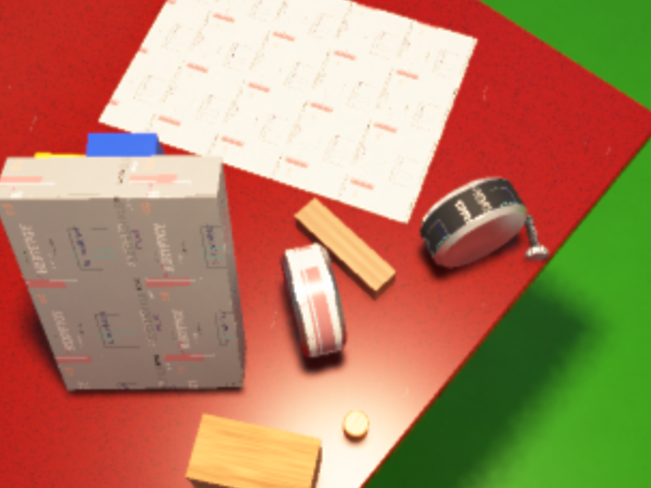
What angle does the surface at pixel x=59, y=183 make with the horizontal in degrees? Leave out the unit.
19
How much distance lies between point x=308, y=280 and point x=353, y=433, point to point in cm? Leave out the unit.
12.2
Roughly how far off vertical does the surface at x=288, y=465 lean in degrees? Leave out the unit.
90
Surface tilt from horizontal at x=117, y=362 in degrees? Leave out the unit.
71
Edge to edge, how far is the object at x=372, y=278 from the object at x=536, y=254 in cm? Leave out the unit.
11.2
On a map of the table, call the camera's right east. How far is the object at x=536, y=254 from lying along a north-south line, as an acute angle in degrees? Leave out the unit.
5
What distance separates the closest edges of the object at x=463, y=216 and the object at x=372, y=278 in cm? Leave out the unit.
3.2
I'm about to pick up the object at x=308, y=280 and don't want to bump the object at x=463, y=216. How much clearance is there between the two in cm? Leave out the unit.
8.1
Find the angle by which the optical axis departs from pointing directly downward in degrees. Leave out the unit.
25
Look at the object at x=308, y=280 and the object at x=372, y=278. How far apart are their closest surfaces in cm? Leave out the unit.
1.4
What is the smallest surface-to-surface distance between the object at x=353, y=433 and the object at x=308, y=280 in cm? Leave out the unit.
4.8
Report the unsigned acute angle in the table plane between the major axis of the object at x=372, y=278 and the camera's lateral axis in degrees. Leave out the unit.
46
